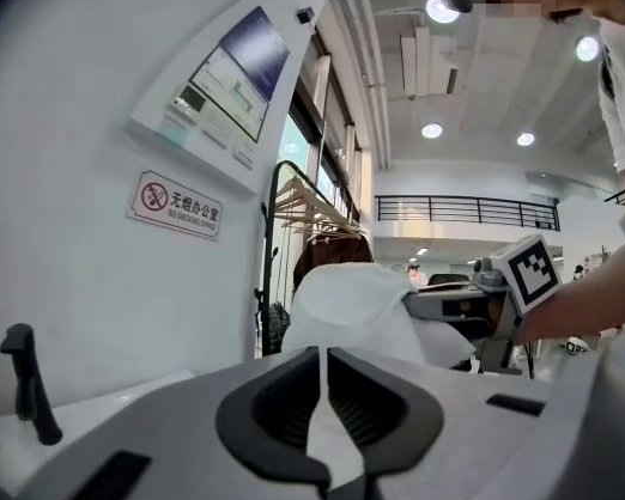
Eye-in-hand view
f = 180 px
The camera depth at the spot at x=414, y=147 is 470cm.
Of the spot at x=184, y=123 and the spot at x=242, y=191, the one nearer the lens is the spot at x=184, y=123.
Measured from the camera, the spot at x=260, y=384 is 6cm away.
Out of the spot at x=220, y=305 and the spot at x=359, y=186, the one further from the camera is the spot at x=359, y=186.
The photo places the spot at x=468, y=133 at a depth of 364cm.
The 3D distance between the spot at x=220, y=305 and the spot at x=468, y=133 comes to 671cm.
